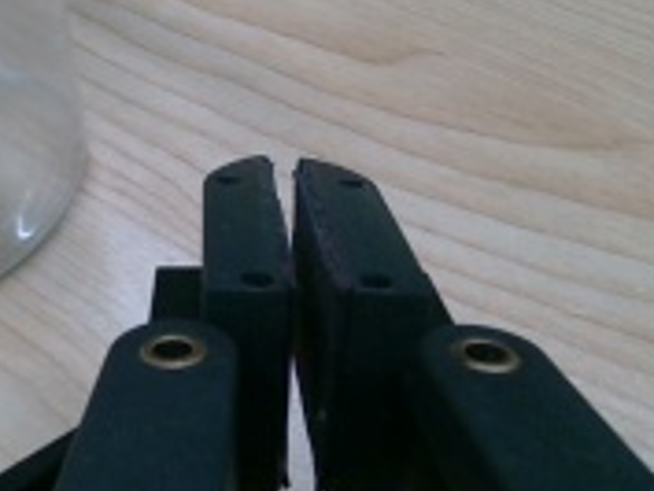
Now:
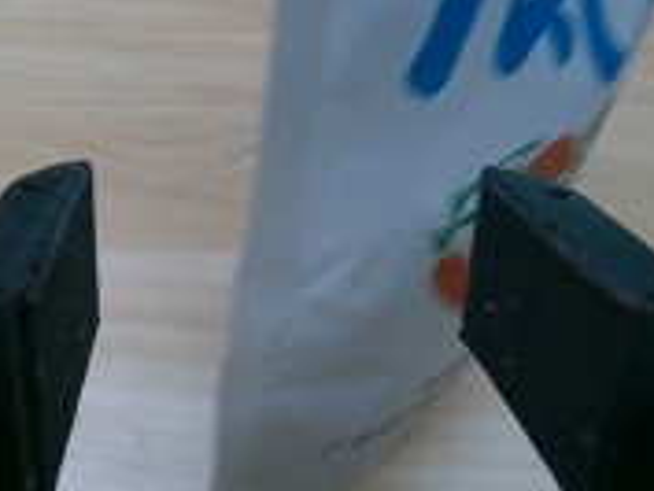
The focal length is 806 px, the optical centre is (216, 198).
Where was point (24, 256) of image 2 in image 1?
on the gripper
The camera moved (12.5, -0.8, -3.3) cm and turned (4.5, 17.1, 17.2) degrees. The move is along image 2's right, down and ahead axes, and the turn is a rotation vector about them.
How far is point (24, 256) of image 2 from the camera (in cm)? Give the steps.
Same point in image 1: it moves with the camera, so can't triangulate
Depth ~ 7.9 cm
